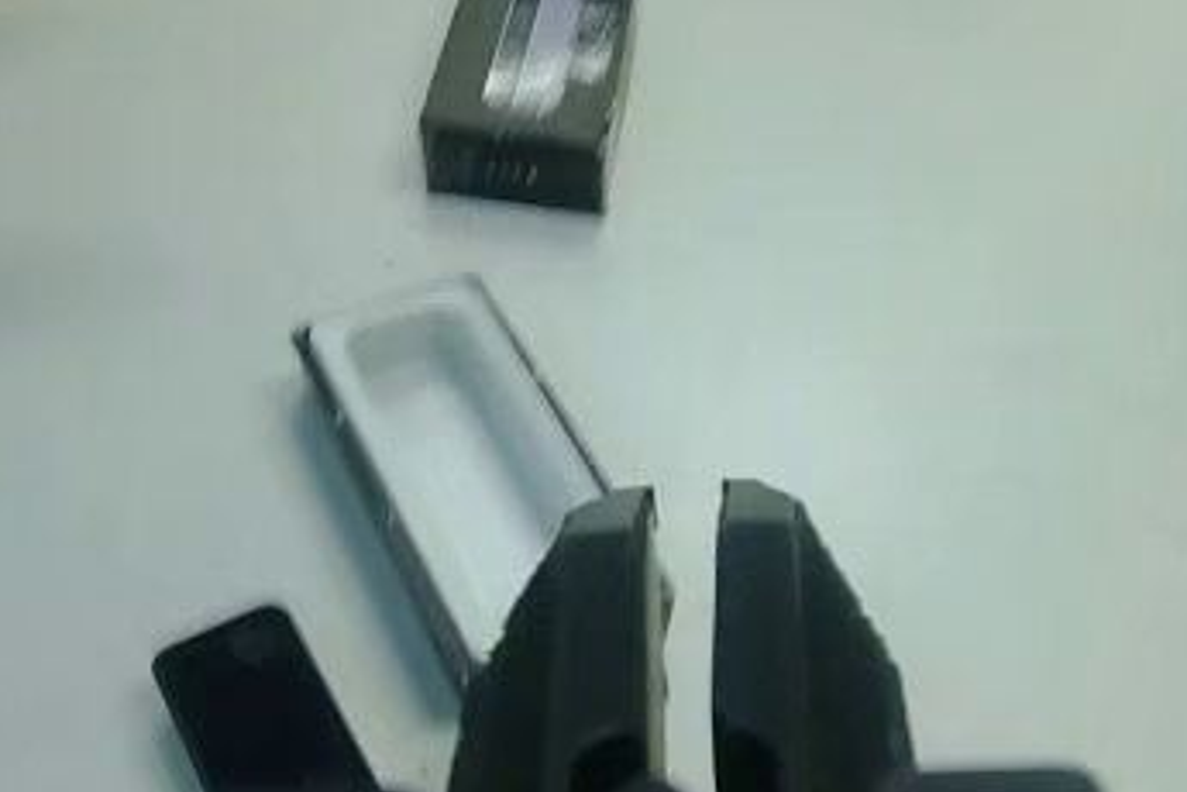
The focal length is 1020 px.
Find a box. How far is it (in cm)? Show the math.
Pixel: (521, 115)
Edge pixels: (440, 55), (624, 81)
Apparent size = √((624 - 440)² + (81 - 55)²) = 186 px
Real size ≈ 5.5 cm
Distance from the camera = focal length × real size / apparent size = 1020 × 5.5 / 186 = 30.2 cm
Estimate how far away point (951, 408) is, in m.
0.282
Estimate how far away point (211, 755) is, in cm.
19.2
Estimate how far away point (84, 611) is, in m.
0.222
